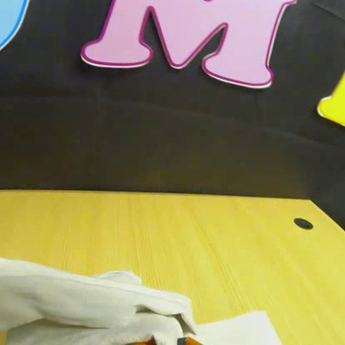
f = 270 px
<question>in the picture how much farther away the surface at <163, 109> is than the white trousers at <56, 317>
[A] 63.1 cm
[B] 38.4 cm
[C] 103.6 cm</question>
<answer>B</answer>
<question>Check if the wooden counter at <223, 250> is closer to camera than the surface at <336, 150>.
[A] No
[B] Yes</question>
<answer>B</answer>
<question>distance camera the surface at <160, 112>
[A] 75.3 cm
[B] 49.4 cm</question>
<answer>B</answer>
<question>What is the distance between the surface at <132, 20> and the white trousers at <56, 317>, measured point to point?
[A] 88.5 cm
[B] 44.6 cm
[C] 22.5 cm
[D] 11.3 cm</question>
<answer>B</answer>
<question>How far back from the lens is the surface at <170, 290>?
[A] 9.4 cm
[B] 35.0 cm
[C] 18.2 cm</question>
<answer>B</answer>
